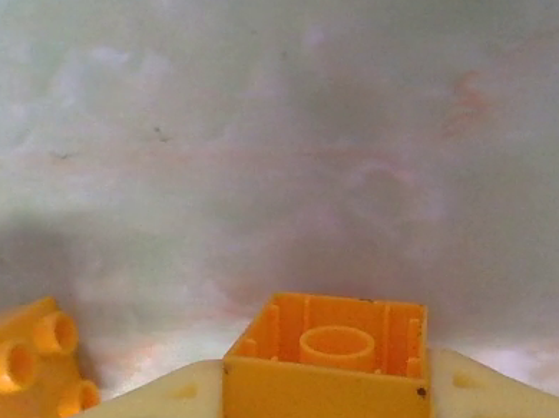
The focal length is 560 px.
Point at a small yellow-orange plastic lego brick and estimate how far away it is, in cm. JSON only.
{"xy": [326, 384], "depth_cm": 7.8}
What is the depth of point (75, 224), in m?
0.125
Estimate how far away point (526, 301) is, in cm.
11.9
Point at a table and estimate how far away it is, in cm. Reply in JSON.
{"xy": [308, 39], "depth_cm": 11.8}
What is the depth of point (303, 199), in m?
0.121
